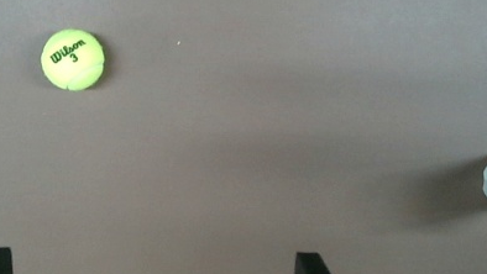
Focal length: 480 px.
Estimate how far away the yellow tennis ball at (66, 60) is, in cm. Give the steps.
Real size ~ 6.7 cm
Endpoints: (41, 60), (103, 60)
Apparent size = 103 - 41 = 62 px
Distance = focal length * real size / apparent size = 480 * 6.7 / 62 = 51.9 cm
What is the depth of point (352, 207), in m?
0.618
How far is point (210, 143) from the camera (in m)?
0.596
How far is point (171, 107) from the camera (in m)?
0.588
